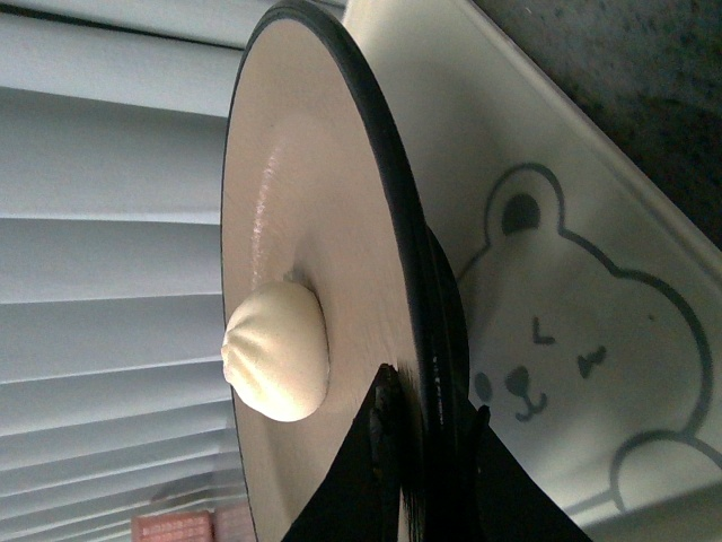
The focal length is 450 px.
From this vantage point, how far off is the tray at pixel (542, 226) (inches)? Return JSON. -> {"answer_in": 5}
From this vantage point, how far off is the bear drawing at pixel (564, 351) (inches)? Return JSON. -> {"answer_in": 5}
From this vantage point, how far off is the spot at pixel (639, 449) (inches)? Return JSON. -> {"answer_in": 4}
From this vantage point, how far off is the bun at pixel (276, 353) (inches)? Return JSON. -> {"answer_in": 6}
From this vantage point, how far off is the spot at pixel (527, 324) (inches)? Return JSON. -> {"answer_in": 5}
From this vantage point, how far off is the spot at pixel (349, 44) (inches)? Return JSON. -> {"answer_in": 3}
